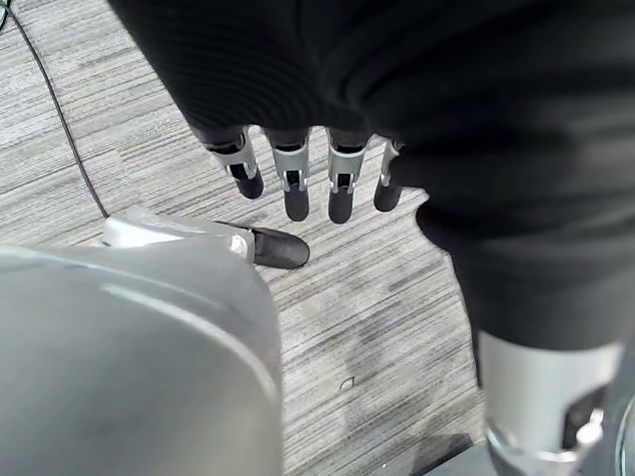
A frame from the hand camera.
Comparing the spot at pixel (81, 214) with the spot at pixel (8, 343), the nearer to the camera is the spot at pixel (8, 343).
For the spot at pixel (78, 441) versus the spot at pixel (106, 201), the deeper object is the spot at pixel (106, 201).
Looking through the camera, the spot at pixel (548, 447) is about three inches away.
The estimated depth of the spot at pixel (119, 100) from the camera is twenty inches.
In camera coordinates, the spot at pixel (298, 254) has a depth of twenty inches.
